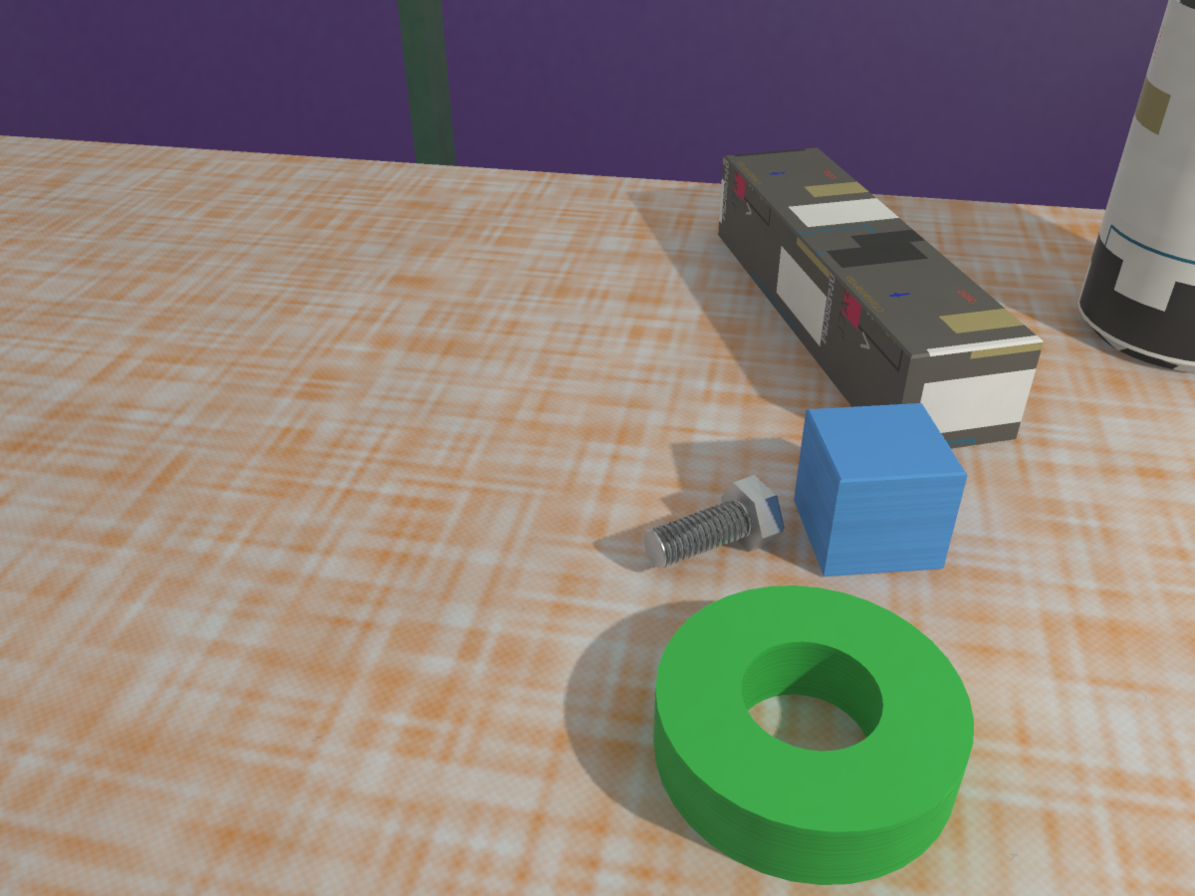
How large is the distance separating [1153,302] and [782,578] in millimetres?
191

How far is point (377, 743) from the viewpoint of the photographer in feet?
0.804

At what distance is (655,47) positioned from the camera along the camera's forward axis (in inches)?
134.08

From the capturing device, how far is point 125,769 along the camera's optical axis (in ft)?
0.786

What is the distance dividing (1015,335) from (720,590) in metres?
0.130

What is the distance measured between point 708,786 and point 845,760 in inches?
1.20

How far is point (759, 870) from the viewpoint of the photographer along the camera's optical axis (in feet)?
0.711

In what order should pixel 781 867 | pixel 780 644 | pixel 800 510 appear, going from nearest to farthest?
pixel 781 867, pixel 780 644, pixel 800 510

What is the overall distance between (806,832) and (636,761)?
0.049 meters

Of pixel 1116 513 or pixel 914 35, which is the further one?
pixel 914 35

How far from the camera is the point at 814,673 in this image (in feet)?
0.823

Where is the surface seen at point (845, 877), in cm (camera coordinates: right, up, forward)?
(5.2, -9.0, 21.3)

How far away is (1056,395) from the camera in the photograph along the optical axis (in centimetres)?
36.8

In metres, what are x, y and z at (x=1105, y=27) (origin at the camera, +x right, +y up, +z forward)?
(1.791, 1.483, 3.577)

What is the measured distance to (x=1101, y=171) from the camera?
2.450 meters

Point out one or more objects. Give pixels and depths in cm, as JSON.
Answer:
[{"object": "cube", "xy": [877, 489], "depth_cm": 27.3}, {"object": "box", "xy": [875, 297], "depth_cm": 34.6}]

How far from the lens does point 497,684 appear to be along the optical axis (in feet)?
0.852

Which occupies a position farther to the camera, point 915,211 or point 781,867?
point 915,211
